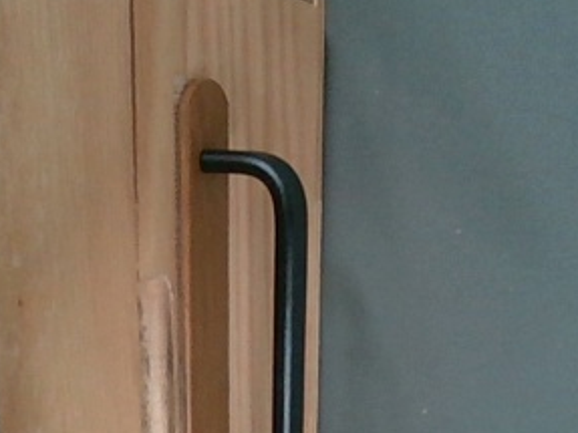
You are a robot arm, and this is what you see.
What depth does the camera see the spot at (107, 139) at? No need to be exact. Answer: approx. 21 cm
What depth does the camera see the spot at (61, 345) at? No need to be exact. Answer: approx. 19 cm
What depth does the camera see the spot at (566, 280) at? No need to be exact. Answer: approx. 34 cm
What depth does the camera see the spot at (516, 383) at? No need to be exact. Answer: approx. 35 cm
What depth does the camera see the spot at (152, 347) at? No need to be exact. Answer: approx. 23 cm
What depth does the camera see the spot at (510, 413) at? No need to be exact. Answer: approx. 36 cm
